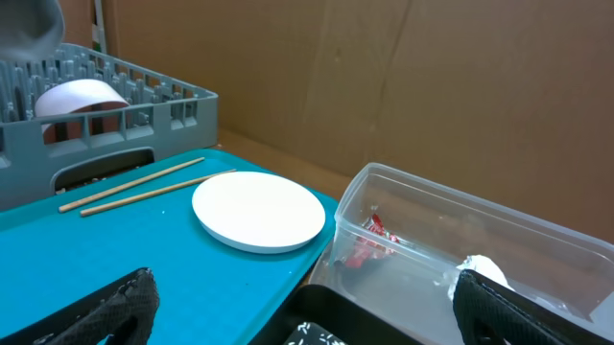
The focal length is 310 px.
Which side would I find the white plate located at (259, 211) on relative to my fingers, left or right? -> The side of the gripper that the white plate located at (259, 211) is on is the left.
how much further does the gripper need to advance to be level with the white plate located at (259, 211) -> Measured along the approach axis, the fingertips are short of the white plate located at (259, 211) by 313 mm.
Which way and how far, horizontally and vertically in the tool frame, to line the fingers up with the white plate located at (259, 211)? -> The in-plane displacement from the gripper axis to the white plate located at (259, 211) amounts to 66 mm left and 168 mm down.
